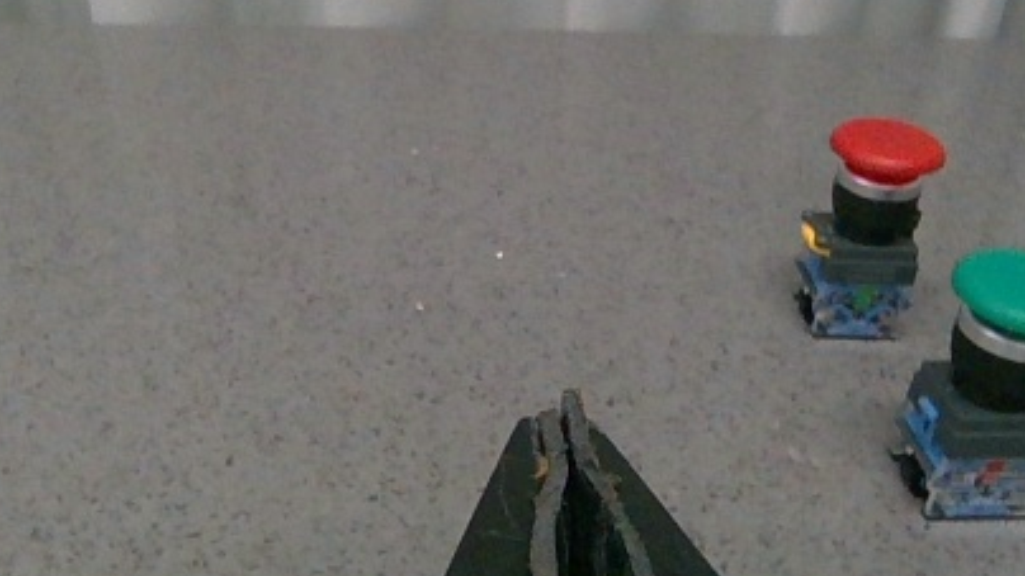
Operator: Is the red-capped button too wide to be grasped by fingers that can open only to 8 centimetres? (yes/no)
Robot: No
Operator: Must the red-capped button go left or right to be in the horizontal centre of the picture?
Robot: Left
